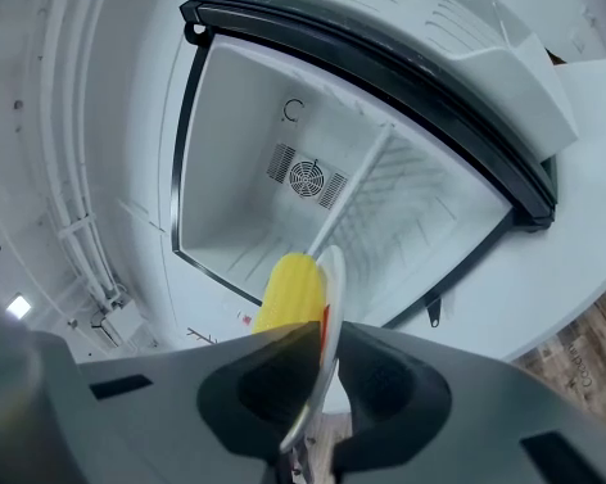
Could you estimate how much farther pixel (375, 217) is from the camera than pixel (325, 109)? Tell me briefly.
=> By about 9.5 cm.
camera to pixel (182, 275) distance pls
Tell me briefly.
=> Depth: 170.8 cm.
Which one is less deep in the scene, the fridge at (251, 184) or pixel (349, 155)? Tell me briefly.
=> The nearer one is pixel (349, 155).
i need the depth for pixel (297, 200)
Tell me briefly.
=> About 46.9 cm from the camera.
How far off is pixel (333, 166) from whoever took this picture? Tell me briefly.
=> Roughly 39.8 cm from the viewpoint.
Range to pixel (487, 161)? Tell me briefly.
=> Around 12.5 cm.
Determine the distance from the fridge at (251, 184) to pixel (182, 275). Tell me briefly.
=> Around 164.7 cm.
